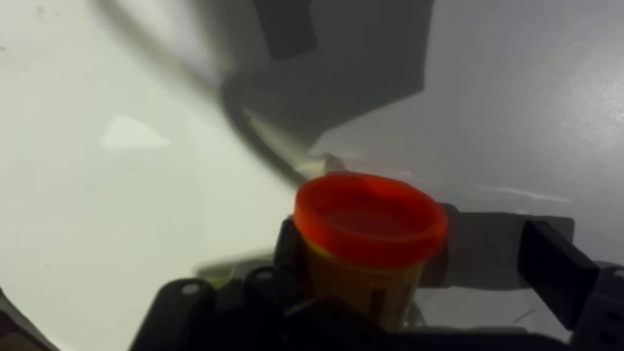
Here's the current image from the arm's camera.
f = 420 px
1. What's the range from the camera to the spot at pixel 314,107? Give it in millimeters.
164 mm
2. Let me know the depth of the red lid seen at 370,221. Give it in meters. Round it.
0.15 m
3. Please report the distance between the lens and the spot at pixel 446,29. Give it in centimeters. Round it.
15 cm
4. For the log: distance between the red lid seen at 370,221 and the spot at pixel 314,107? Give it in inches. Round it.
2 in
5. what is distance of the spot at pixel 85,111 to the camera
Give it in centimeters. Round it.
18 cm
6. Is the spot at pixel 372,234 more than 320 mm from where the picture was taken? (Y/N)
N
